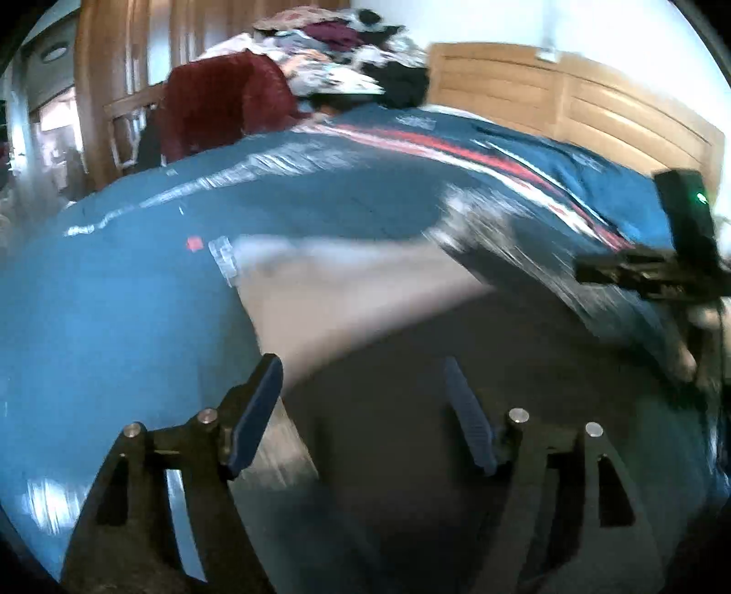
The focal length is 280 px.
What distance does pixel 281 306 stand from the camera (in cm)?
25.9

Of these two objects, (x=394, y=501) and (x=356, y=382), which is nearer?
(x=394, y=501)

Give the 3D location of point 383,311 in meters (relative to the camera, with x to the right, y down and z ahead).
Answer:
(0.022, 0.017, 0.256)

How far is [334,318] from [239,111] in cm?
125.3

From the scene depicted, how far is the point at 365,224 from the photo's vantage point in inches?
15.70

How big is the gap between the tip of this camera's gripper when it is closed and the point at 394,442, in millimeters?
74

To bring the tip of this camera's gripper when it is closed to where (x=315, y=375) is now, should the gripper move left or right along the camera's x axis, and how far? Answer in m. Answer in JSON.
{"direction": "left", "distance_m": 0.033}

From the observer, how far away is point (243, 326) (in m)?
0.257

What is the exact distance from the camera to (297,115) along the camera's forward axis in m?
1.131

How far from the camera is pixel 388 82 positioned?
3.601 ft

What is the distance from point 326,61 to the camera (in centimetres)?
116.6

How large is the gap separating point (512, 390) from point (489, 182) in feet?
1.673

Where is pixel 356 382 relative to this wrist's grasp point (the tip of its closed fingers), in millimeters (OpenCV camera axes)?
(-2, 31, 67)

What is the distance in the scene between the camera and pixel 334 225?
0.396m

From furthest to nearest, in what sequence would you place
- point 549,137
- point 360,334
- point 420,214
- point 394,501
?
point 549,137 → point 420,214 → point 360,334 → point 394,501

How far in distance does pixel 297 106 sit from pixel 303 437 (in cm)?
142.3

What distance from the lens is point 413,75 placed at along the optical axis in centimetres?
109.0

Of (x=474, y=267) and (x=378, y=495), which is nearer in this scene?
(x=378, y=495)

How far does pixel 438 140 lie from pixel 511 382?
2.582 ft

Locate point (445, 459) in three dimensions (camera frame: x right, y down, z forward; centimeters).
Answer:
(5.6, 10.8, 15.2)

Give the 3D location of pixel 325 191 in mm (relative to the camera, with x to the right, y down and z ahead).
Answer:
(-64, -188, 497)

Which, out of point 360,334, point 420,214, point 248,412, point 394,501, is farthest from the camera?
point 420,214

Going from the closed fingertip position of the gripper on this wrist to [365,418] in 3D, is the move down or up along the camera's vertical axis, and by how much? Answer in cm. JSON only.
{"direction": "down", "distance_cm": 5.1}

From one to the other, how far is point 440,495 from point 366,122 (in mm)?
1202

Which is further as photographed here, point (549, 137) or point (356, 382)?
point (549, 137)

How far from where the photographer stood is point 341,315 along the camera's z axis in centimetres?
25.1

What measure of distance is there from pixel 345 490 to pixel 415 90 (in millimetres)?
1530
